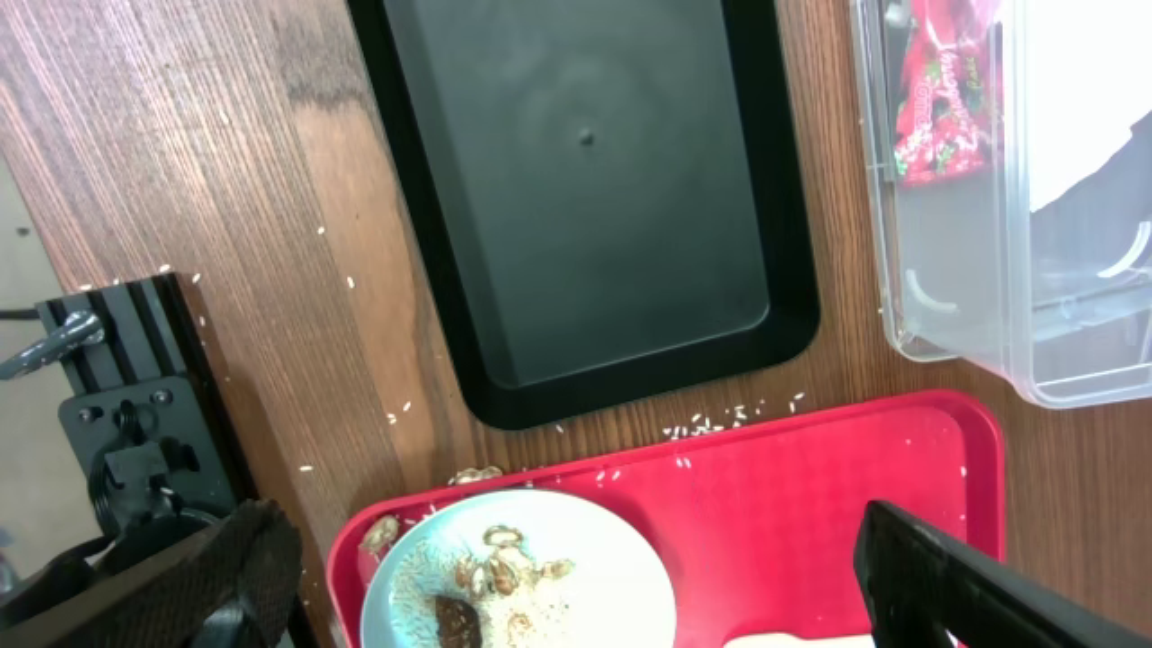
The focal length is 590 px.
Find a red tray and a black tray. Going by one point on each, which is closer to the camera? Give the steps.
Red tray: pixel (742, 497), depth ≈ 36.1 cm
Black tray: pixel (585, 116), depth ≈ 30.8 cm
Depths: 30.8 < 36.1
Answer: black tray
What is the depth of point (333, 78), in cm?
29.6
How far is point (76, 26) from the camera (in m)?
0.283
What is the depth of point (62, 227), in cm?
30.0
